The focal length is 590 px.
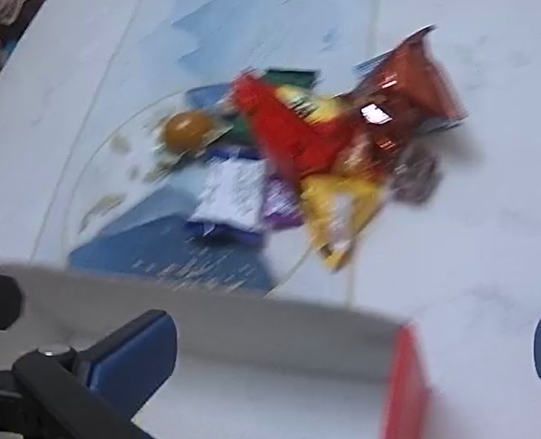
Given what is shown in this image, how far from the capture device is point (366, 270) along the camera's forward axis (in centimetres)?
40.4

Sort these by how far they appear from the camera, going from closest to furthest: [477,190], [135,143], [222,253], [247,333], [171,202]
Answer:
[247,333] → [477,190] → [222,253] → [171,202] → [135,143]

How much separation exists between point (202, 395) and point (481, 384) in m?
0.185

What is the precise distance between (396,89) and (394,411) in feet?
0.758

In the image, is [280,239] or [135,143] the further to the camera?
[135,143]

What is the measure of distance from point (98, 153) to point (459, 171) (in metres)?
0.335

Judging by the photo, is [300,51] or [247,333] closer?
[247,333]

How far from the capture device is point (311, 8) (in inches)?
22.55

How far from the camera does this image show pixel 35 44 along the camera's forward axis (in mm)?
704

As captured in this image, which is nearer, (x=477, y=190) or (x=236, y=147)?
(x=477, y=190)

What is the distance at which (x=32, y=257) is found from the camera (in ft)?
1.668

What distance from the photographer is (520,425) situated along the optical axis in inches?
12.44

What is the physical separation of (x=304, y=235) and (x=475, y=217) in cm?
12.5

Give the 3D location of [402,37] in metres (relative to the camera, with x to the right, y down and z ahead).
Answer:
(0.120, -0.168, 0.514)

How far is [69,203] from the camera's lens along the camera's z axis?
0.527m

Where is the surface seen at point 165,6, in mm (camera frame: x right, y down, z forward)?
(-130, -247, 655)

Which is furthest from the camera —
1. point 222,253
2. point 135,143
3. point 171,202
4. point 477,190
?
point 135,143

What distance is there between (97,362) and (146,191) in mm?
413

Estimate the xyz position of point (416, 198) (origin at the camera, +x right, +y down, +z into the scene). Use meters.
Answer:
(0.105, -0.015, 0.416)

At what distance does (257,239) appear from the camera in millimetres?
435

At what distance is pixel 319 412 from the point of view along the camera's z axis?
35.9 centimetres

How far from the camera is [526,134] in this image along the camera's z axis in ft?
1.374

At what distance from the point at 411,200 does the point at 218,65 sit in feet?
0.836
